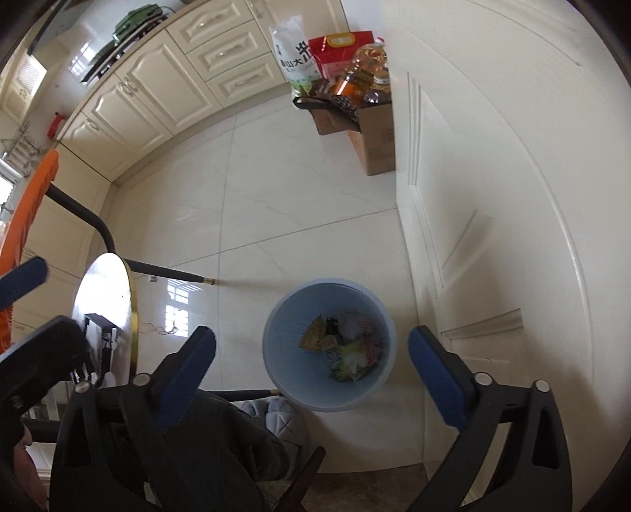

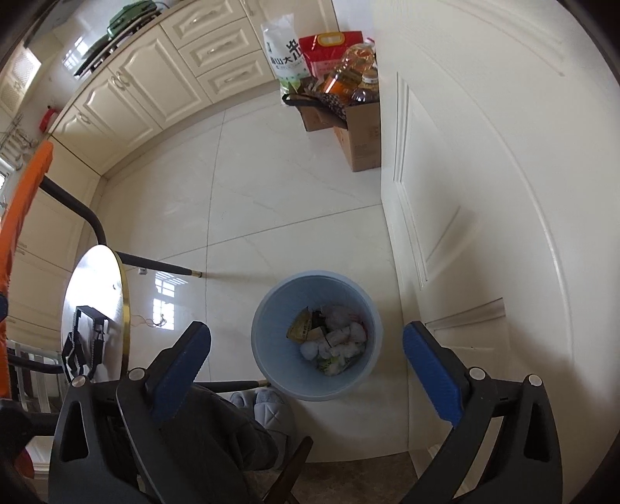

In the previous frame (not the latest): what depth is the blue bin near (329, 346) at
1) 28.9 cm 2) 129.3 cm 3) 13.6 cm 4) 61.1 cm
4)
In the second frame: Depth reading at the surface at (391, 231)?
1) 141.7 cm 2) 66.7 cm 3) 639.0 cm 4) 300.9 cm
2)
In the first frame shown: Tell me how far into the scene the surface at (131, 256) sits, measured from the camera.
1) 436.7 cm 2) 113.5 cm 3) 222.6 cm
2)
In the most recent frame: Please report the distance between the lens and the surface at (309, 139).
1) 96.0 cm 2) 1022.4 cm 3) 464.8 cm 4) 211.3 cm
1)
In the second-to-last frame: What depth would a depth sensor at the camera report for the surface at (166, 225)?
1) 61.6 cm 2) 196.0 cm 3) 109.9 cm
3)
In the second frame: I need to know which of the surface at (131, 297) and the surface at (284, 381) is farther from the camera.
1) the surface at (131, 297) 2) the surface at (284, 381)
1)
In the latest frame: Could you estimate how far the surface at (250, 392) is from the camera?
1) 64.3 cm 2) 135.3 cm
1)
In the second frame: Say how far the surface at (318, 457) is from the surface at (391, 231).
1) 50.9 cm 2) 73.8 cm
2)
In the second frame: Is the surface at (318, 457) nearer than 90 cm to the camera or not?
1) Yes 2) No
1)
